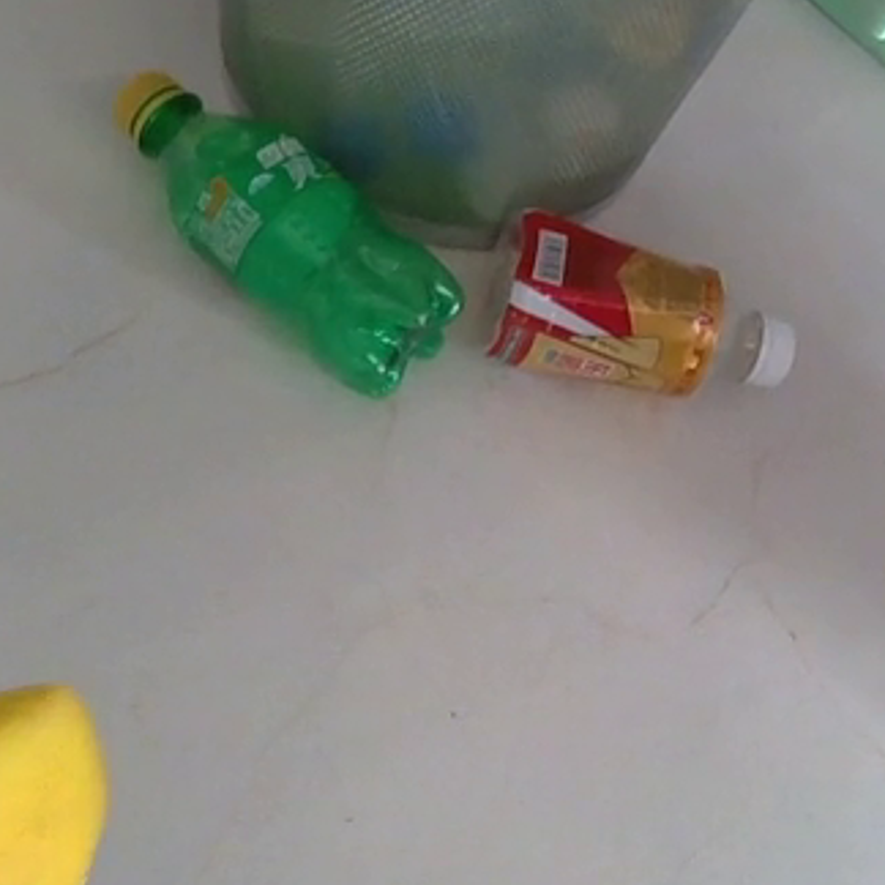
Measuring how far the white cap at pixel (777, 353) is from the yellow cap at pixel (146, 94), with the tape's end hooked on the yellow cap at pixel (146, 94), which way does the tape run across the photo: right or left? right
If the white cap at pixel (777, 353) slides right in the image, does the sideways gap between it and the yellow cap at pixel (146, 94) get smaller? no
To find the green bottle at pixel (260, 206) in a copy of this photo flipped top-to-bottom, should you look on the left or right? left
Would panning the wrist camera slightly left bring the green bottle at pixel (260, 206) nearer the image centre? yes
